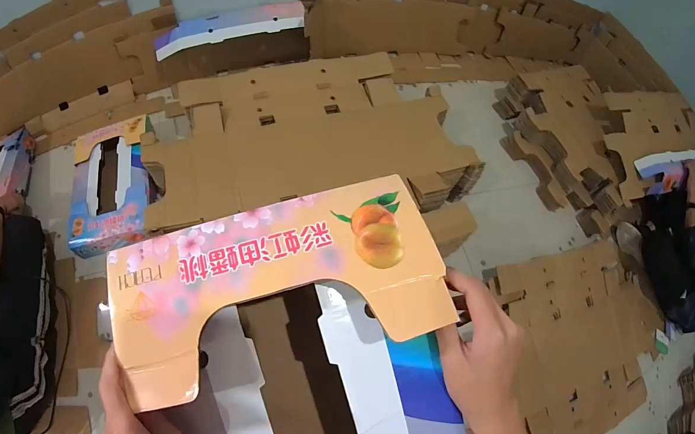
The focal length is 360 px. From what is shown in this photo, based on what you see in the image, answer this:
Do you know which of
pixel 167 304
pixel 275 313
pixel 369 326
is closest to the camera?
pixel 167 304

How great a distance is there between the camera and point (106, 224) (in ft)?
2.510

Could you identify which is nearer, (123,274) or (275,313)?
(123,274)

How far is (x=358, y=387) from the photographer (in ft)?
0.832

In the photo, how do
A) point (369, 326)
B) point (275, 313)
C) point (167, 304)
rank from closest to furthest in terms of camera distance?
point (167, 304) → point (369, 326) → point (275, 313)

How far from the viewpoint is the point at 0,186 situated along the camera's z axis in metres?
0.706

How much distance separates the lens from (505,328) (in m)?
0.244

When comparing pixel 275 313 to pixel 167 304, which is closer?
pixel 167 304

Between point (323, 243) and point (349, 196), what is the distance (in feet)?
0.153

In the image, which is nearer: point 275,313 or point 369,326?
point 369,326

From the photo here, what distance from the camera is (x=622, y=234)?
1.127 m

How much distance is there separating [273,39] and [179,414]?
1168 mm

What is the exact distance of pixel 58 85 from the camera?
0.916 m

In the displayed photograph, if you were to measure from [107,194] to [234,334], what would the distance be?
31.71 inches

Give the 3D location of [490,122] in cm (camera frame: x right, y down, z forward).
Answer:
(54.7, -36.5, 126.0)

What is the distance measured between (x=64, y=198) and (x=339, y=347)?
1.156 metres

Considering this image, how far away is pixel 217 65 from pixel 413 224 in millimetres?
1211

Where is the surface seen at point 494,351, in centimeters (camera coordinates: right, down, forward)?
(11.1, 9.5, 23.7)

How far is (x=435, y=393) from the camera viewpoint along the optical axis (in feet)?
0.867

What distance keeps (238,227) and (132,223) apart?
677mm

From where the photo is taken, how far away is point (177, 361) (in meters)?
0.204

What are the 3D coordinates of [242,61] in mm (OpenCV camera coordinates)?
(-368, -592, 1218)

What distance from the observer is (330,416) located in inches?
12.66
